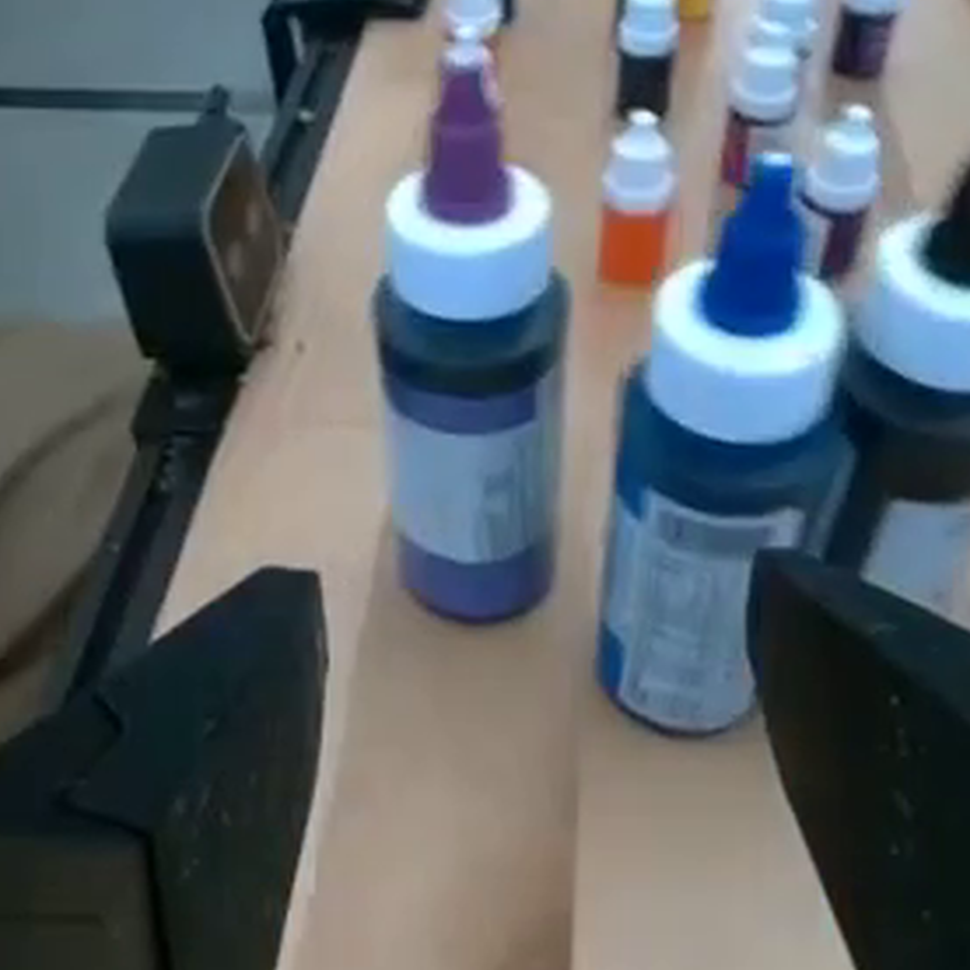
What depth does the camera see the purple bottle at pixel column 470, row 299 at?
7.3 in
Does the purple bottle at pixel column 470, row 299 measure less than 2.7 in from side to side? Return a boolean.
True
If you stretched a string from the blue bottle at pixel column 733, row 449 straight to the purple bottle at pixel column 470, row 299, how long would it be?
1.9 in
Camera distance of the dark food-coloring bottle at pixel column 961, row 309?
6.5 in
